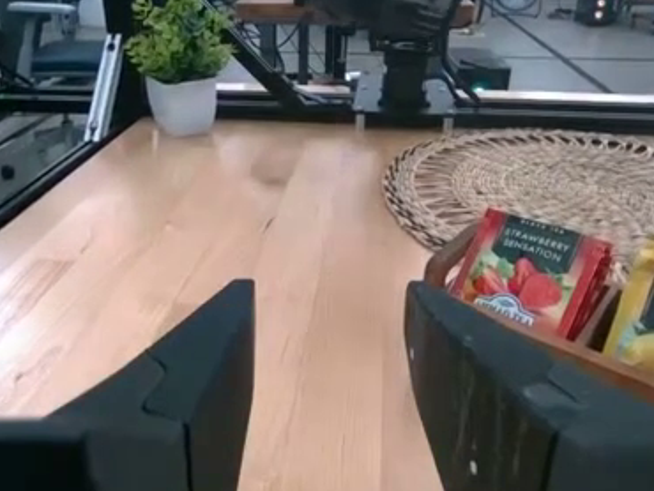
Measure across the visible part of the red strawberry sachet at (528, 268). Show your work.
Actual size: about 7.1 cm
Edge pixels: (470, 245), (595, 296)
Size in the image = sqrt((595 - 470)^2 + (296 - 245)^2) = 135 px
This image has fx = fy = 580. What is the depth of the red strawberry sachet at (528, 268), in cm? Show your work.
Distance = focal length * actual size / size in the image = 580 * 7.1 / 135 = 30.5 cm
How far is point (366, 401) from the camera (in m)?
0.306
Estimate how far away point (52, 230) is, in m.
0.490
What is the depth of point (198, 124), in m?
0.702
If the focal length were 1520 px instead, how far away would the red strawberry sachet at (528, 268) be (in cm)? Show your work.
Distance = focal length * actual size / size in the image = 1520 * 7.1 / 135 = 79.9 cm
